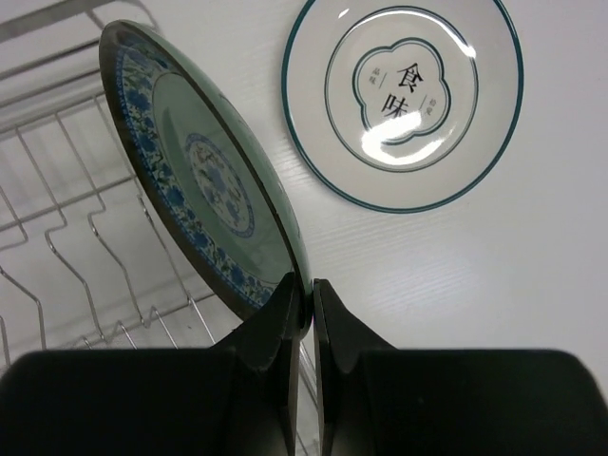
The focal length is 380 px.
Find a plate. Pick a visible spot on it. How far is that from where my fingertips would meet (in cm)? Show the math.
Where the fingertips would meet: at (303, 286), depth ≈ 14.9 cm
Plate: at (402, 95), depth ≈ 31.7 cm
Forward = object depth - fingertip depth = 31.7 - 14.9 = 16.8 cm
Right of the fingertips ≈ 8.1 cm
Down from the fingertips ≈ -13.8 cm
Distance = sqrt(forward^2 + right^2 + down^2) = sqrt(16.8^2 + 8.1^2 + (-13.8)^2) = 23.2 cm
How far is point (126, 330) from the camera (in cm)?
32.2
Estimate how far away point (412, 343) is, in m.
0.362
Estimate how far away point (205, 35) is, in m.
0.290
